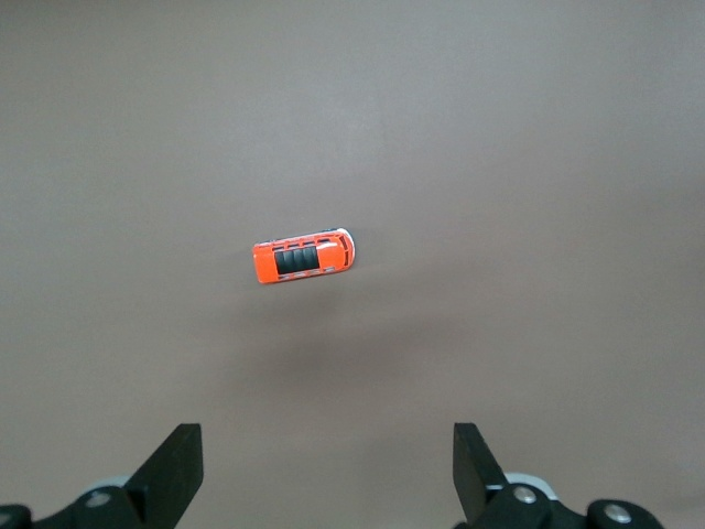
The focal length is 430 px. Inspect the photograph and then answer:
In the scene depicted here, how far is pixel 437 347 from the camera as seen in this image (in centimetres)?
58.4

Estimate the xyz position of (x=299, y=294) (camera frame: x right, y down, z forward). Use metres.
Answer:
(-0.075, 0.034, 0.567)

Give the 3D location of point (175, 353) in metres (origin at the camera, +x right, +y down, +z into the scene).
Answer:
(-0.244, 0.114, 0.576)

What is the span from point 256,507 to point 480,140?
60.0 centimetres

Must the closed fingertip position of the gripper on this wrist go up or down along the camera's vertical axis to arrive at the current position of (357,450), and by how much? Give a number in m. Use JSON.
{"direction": "down", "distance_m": 0.196}

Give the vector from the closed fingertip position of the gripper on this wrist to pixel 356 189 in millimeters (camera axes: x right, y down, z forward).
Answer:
(11, -165, 381)

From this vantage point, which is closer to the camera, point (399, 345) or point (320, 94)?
point (320, 94)

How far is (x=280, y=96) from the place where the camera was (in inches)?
20.62

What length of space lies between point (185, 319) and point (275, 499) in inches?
11.63

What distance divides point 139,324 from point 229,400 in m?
0.159

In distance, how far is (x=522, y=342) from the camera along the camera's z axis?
58.6 centimetres

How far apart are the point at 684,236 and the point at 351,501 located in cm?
59.2

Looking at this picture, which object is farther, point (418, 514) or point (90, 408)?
point (418, 514)

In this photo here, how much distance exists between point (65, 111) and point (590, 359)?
760 millimetres

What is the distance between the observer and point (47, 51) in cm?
50.8

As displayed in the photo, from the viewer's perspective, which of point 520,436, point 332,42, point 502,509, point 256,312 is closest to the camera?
point 502,509

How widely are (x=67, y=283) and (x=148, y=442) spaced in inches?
9.61

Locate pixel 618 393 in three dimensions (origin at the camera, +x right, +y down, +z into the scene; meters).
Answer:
(0.374, 0.178, 0.603)

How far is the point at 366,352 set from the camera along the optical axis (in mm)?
583

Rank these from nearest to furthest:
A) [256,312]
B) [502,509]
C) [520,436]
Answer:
[502,509] → [256,312] → [520,436]

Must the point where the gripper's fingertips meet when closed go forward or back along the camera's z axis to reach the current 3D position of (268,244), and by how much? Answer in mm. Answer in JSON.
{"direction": "forward", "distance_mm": 354}

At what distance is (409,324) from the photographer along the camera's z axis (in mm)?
578

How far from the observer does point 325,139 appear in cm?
53.4

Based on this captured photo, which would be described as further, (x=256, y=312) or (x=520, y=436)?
(x=520, y=436)

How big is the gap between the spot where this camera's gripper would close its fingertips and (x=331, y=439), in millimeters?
474

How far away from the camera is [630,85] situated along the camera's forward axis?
532 mm

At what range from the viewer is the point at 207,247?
553 millimetres
